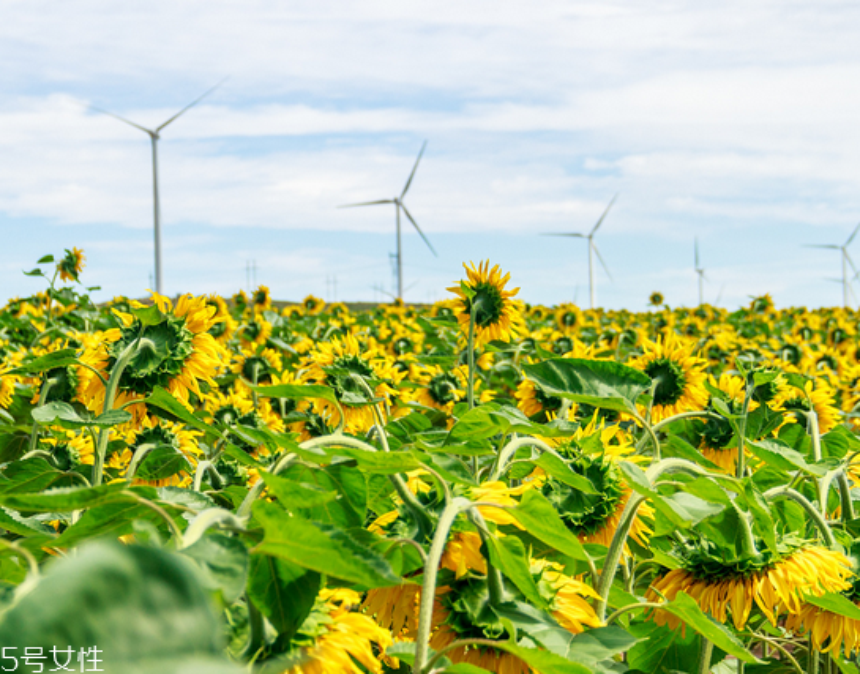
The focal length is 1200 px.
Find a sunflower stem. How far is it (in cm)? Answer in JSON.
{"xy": [109, 406], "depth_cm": 202.6}
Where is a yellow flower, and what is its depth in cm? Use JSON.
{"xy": [758, 586], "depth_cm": 160.1}
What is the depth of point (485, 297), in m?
2.87
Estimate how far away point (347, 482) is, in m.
1.33
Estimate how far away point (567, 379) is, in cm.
161.0
